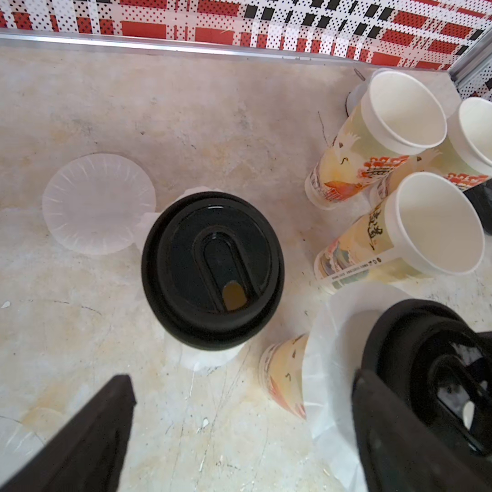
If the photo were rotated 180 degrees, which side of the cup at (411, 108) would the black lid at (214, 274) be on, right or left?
right
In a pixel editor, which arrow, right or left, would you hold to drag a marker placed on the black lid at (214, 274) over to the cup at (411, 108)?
right
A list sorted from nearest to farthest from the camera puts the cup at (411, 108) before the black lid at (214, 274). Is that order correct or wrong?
wrong
